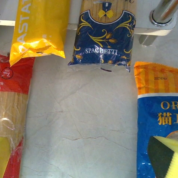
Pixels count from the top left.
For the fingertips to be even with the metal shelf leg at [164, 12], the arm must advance 13.1 cm.
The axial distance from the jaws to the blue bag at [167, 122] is 7.9 cm.
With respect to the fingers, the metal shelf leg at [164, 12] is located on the right.
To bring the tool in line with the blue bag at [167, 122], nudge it right.
